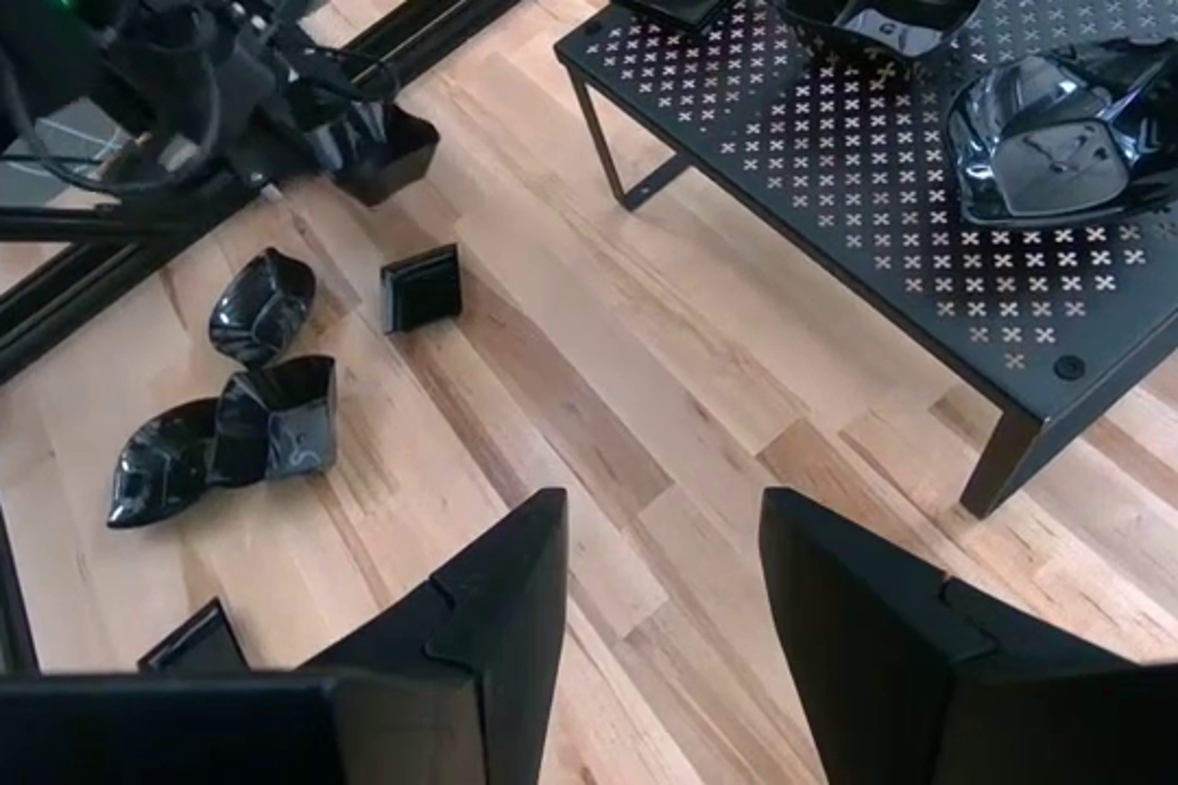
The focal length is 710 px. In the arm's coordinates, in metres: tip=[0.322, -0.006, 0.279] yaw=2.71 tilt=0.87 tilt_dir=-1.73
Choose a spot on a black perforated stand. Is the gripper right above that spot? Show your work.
Black perforated stand: pixel (1052, 312)
Where the gripper would land: (805, 678)
Error right in the image ≈ 0.114 m
Error up in the image ≈ 0.115 m
Image right, in the arm's axes = (cos(yaw), sin(yaw)) = (cos(2.71), sin(2.71)) = (-0.908, 0.418)
Image up, in the arm's axes = (-sin(yaw), cos(yaw)) = (-0.418, -0.908)
Move = error right × image right + error up × image up = 0.114 × (-0.908, 0.418) + 0.115 × (-0.418, -0.908) = (-0.152, -0.057) m
Goal = tip + move = (0.322, -0.006) + (-0.152, -0.057) = (0.170, -0.063) m
Distance to move = √((-0.152)² + (-0.057)²) = 0.162 m
Lined up (within 0.02 m)? 0.162 ≥ 0.02, so no
